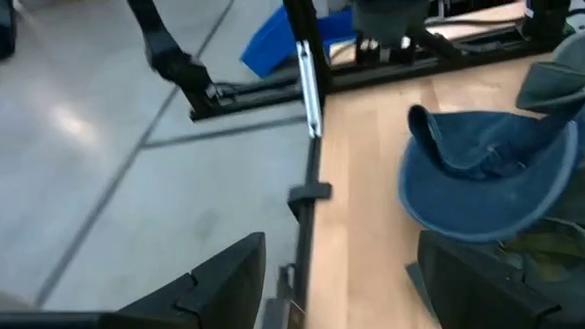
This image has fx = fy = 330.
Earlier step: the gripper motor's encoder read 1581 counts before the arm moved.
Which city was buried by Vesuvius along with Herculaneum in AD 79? Pompeii was buried along with Herculaneum when Vesuvius erupted in AD 79.
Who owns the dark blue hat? Can't tell from the photo.
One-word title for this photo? Hats
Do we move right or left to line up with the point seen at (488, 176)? right
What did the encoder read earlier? 1581 counts
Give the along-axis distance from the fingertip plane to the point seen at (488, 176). 0.264 m
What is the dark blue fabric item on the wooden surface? Hat
